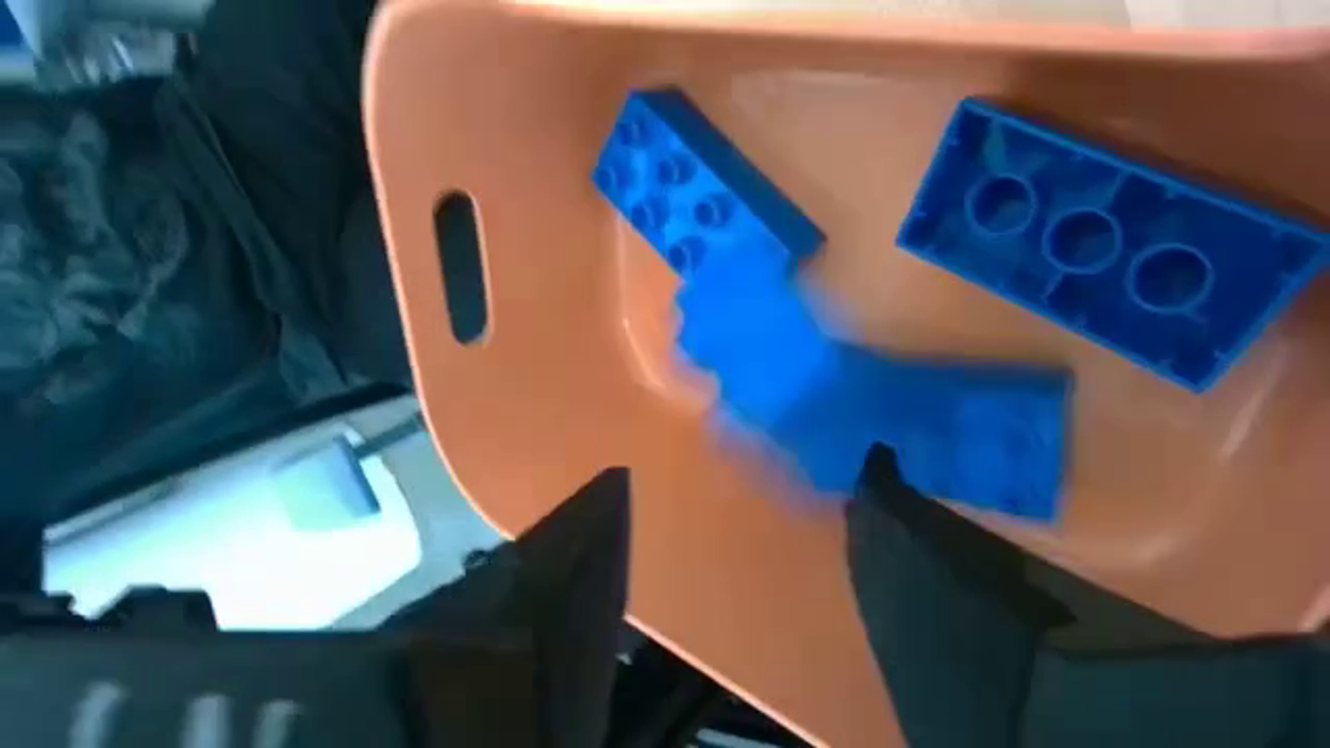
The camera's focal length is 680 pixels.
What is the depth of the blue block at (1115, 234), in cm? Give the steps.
Physical size: about 3.0 cm
Edges: (1074, 328), (1146, 167)
Size in the image = sqrt((1146 - 1074)^2 + (328 - 167)^2) = 176 px
Distance = focal length * physical size / size in the image = 680 * 3.0 / 176 = 11.6 cm
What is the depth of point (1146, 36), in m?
0.08
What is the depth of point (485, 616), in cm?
6.1
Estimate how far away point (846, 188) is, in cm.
16.6
